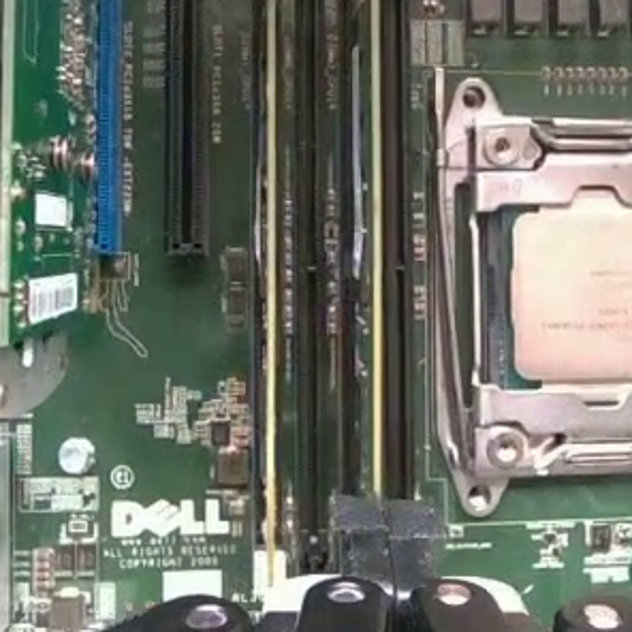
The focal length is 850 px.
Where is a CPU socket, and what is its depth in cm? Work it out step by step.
Position in the image: (592, 291)
Edges: (586, 120), (597, 474)
Apparent size = sqrt((597 - 586)^2 + (474 - 120)^2) = 354 px
Real size ≈ 8.3 cm
Depth = focal length * real size / apparent size = 850 * 8.3 / 354 = 19.9 cm
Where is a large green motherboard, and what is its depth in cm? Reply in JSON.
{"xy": [159, 62], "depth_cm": 19.9}
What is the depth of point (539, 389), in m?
0.196
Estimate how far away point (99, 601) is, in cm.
19.2
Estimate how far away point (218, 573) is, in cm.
19.4
